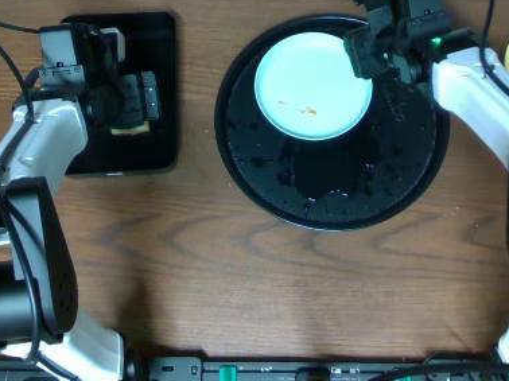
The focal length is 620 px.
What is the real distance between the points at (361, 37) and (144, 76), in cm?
30.2
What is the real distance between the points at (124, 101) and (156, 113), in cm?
4.7
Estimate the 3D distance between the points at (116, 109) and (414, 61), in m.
0.39
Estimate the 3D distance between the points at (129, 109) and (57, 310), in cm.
40.5
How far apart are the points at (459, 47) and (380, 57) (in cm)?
17.5
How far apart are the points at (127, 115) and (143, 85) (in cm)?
4.9
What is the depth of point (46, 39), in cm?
70.4
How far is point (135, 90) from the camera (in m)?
0.83
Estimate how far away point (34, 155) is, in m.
0.53
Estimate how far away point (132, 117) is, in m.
0.83
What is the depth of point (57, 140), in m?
0.58
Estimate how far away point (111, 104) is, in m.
0.79
